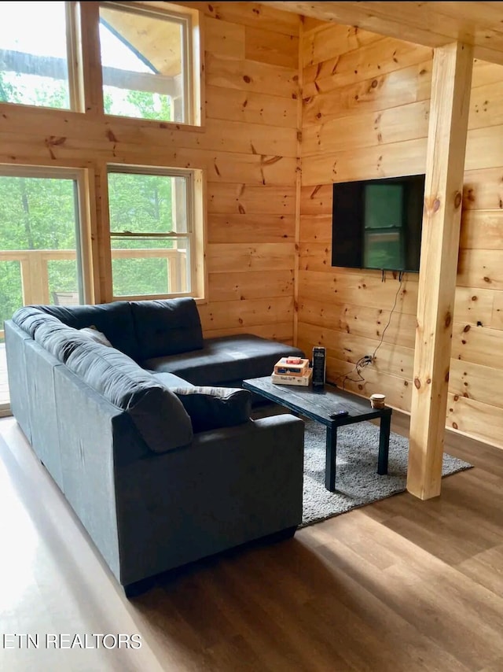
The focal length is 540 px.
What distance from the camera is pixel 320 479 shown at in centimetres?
310

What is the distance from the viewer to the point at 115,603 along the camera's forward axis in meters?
2.10

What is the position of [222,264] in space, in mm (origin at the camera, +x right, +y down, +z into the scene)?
(-259, -642, 4875)

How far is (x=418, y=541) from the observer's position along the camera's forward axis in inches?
99.3

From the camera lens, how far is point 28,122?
384cm

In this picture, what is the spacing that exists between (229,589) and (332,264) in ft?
10.2

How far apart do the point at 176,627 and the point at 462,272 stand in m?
2.81

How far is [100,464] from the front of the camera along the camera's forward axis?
2107 millimetres

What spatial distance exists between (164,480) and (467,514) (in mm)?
1633

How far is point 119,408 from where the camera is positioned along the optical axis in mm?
2006

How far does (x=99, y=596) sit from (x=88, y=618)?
0.12 m

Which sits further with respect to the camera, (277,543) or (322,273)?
(322,273)

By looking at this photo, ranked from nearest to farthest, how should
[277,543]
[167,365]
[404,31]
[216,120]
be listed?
[404,31] < [277,543] < [167,365] < [216,120]

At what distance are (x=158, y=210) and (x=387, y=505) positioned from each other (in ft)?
10.0

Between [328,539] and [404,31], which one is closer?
[404,31]

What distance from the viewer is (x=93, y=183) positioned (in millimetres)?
4156

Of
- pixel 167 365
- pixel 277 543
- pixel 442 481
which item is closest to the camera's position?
pixel 277 543

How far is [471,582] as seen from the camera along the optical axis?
224cm

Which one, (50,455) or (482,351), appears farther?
(482,351)

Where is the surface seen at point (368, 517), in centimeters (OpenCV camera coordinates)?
(59, 92, 273)

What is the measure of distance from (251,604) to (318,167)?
3.82 m

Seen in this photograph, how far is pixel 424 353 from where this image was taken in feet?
9.08

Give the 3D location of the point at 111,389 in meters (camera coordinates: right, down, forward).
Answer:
(-0.55, 0.21, 2.11)
